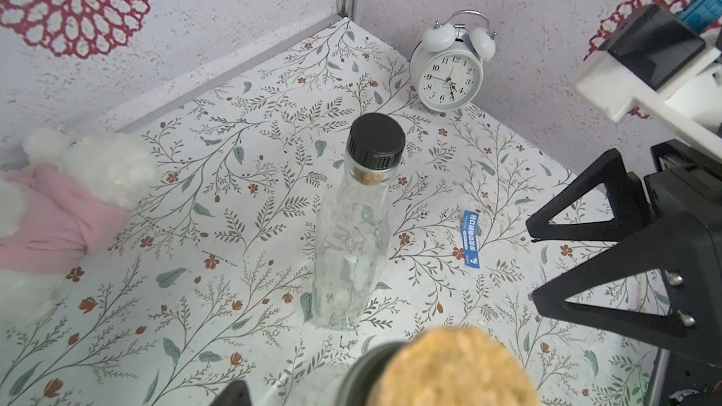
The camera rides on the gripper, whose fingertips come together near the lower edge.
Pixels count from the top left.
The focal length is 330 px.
1. What is the lateral distance, with direction, from the gripper tips to the plush toy located at 7,228?
a: right: 27.4 cm b: left: 27.4 cm
b
2. What is the lateral distance, with direction, from the gripper tips to the bottle located at 352,232?
Left: 1.0 cm
3. What is the lateral distance, with direction, from the gripper tips to the blue label located at 470,218?
a: right: 14.4 cm b: left: 14.4 cm
a
4. Please estimate how far the bottle located at 352,232 lies ahead of the gripper tips along its pointing axis.
a: 45.7 cm b: 88.1 cm c: 23.7 cm d: 12.3 cm
d
